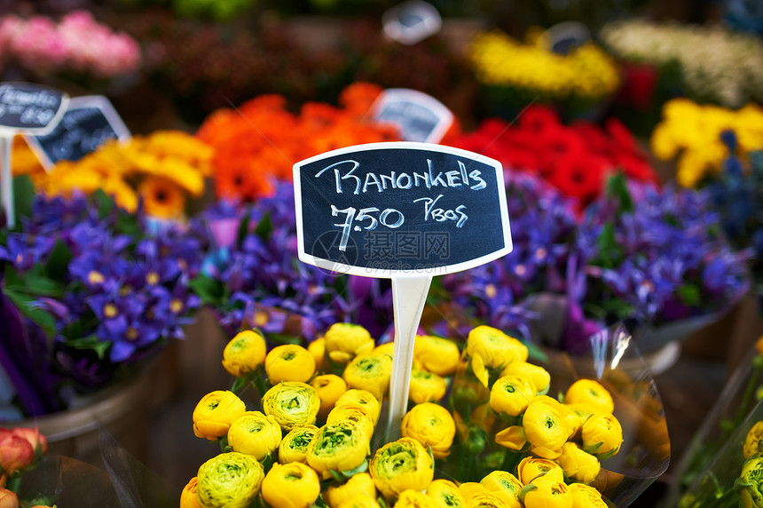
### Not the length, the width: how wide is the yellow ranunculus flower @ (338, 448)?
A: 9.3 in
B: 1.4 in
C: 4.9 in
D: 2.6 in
B

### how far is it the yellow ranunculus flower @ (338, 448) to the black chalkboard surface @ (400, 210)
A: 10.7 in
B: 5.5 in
B

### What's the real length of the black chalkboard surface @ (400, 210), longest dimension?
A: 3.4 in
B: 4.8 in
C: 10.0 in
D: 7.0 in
B

